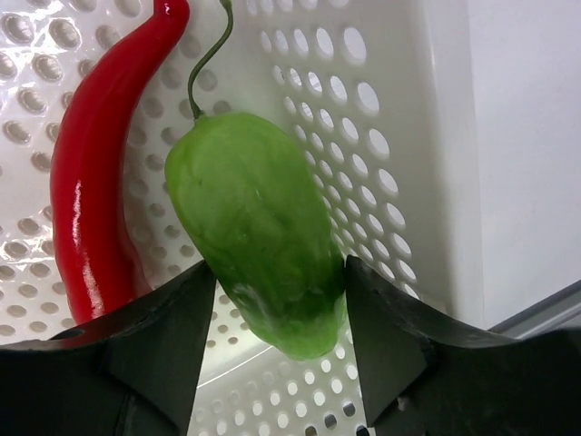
1. What depth does the camera see point (283, 279) at?
0.120m
2. Looking at this photo, what's the depth of the red chili @ (91, 200)?
0.114m
3. I need to know which of point (18, 308) and point (247, 69) is farther from the camera.
point (18, 308)
4. Give the depth of point (176, 413) relative to the camera.
0.099m
5. Work out how far the flat green pod @ (254, 226) is from the camera's viewpoint.
0.108m
